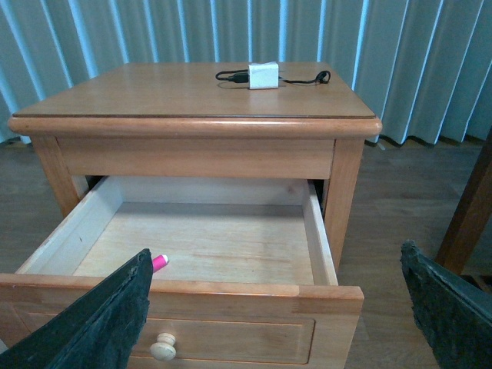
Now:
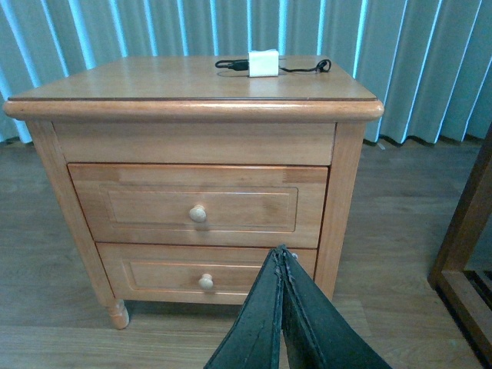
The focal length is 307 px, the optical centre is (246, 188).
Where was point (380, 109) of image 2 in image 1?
[379, 126]
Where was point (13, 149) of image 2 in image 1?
[14, 149]
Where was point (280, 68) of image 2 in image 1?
[280, 78]
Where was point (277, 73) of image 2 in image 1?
[277, 85]
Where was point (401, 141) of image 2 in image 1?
[401, 142]
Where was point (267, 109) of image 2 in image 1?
[268, 126]
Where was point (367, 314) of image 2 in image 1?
[365, 318]
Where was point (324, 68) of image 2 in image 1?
[324, 79]
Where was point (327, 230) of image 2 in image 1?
hidden
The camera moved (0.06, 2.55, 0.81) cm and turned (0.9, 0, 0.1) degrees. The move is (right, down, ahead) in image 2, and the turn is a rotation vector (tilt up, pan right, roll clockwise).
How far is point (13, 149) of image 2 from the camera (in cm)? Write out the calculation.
In image 1: (14, 149)
Lens distortion: small
With the camera's turn undone = (14, 149) rotated by (-0.9, 0, -0.1) degrees = (14, 154)
Parallax in y = 154 - 149 = 5 px, too small to triangulate
Depth ≈ 143.8 cm
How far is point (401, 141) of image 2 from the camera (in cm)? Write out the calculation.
In image 1: (401, 142)
Lens distortion: small
With the camera's turn undone = (401, 142) rotated by (-0.9, 0, -0.1) degrees = (401, 147)
Parallax in y = 147 - 141 = 6 px, too small to triangulate
Depth ≈ 149.3 cm
